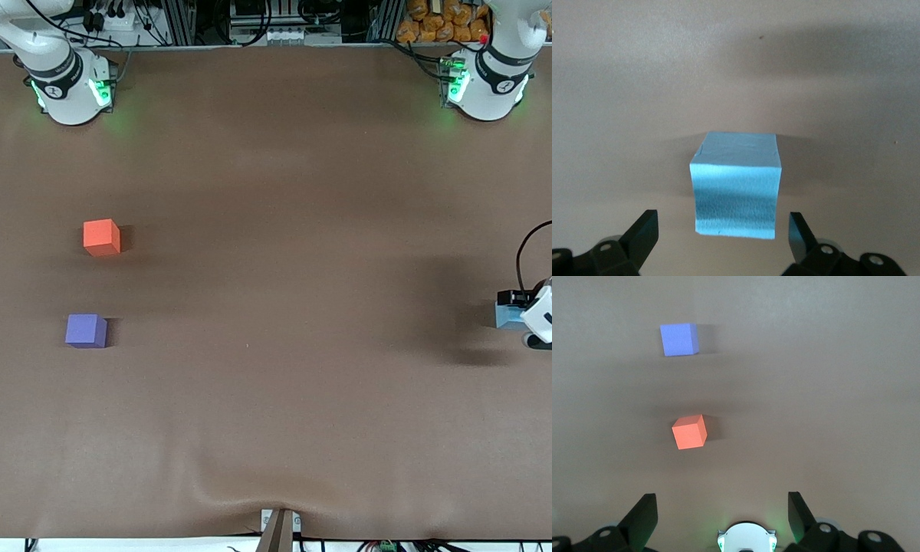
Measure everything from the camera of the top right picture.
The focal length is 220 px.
Q: What's the straight-line gap from fingertip to the block at pixel (736, 192)? A rough figure will do. Tell me briefly.
A: The block at pixel (736, 192) is located 38 millimeters from the end effector's fingertips.
